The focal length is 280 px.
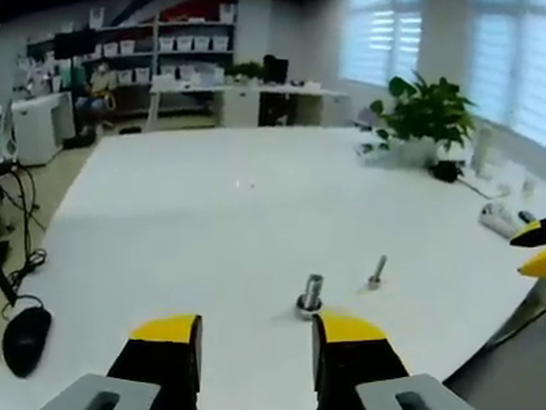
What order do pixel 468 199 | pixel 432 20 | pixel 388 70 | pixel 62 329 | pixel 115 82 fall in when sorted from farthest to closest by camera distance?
pixel 115 82 > pixel 388 70 > pixel 432 20 > pixel 468 199 > pixel 62 329

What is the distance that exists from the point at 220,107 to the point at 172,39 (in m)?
2.647

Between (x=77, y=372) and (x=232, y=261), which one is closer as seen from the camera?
(x=77, y=372)

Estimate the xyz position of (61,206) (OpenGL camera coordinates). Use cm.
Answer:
(-50.7, -1.1, -53.5)

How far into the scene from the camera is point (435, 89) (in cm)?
88.1

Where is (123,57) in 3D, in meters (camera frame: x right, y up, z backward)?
(-2.901, 2.883, -4.374)

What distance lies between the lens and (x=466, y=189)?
841 mm

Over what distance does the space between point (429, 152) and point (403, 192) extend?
34.2 cm

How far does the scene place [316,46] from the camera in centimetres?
461.7

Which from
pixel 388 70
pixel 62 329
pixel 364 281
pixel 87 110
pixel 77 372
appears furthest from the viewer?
pixel 87 110

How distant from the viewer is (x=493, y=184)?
0.908 metres

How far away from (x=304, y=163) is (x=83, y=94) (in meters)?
4.133

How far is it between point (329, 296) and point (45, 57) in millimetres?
5554

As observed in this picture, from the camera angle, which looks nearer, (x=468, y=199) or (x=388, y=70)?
(x=468, y=199)

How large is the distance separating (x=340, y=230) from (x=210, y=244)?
261 millimetres

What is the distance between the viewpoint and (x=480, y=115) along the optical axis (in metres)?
1.986

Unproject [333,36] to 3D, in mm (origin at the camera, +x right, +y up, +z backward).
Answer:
(1083, 2834, -4068)

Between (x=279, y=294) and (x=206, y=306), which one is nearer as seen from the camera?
(x=206, y=306)

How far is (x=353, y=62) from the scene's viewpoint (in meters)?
3.711

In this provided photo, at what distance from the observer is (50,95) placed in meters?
2.856

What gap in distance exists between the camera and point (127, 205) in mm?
578

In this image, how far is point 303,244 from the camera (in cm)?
51.6

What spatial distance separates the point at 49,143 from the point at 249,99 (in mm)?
2667
